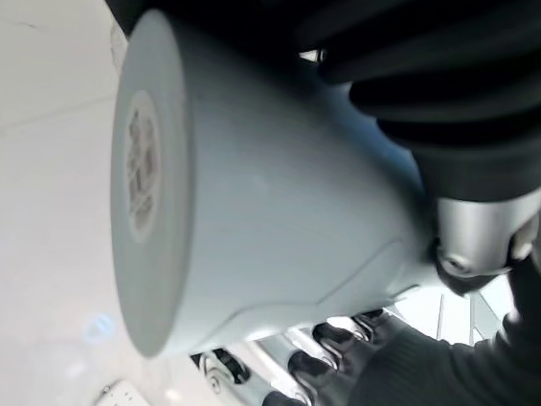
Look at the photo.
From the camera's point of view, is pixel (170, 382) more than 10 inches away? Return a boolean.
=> true
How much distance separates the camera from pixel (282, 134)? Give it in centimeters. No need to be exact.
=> The depth is 6 centimeters.
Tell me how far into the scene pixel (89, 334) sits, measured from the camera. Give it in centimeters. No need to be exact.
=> Roughly 58 centimeters.
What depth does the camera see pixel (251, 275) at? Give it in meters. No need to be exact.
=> The depth is 0.06 meters.
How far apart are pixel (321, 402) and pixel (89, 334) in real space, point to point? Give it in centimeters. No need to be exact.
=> My estimate is 61 centimeters.
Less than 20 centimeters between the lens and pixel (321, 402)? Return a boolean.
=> true
